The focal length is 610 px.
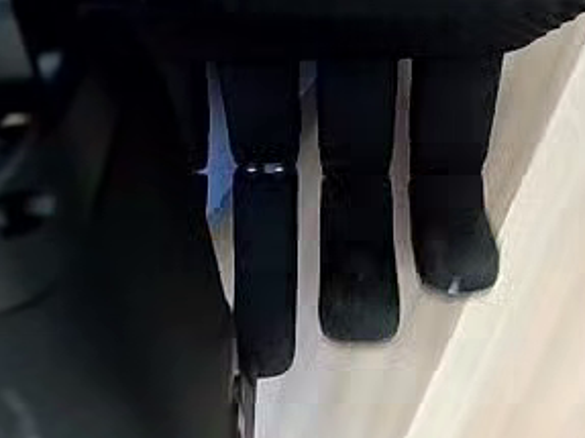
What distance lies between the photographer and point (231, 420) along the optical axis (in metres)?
0.092

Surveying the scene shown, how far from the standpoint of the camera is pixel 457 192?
127mm

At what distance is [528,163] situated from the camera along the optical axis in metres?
0.128

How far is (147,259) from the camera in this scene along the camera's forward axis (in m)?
0.063

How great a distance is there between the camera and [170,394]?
71mm

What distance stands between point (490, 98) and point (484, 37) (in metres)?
0.043

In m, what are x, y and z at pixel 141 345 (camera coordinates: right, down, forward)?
(-0.016, 0.013, 0.064)

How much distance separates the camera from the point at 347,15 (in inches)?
2.83

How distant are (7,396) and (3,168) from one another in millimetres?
23

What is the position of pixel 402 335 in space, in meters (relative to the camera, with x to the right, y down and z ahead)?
(0.026, 0.028, 0.143)

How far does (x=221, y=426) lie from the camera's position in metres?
0.086

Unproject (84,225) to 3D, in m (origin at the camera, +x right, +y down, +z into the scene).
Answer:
(-0.018, 0.001, 0.054)

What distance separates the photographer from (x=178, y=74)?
0.343 feet

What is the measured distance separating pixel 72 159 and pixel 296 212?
81 millimetres

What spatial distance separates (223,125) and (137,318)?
7.2 cm

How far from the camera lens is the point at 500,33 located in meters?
0.085
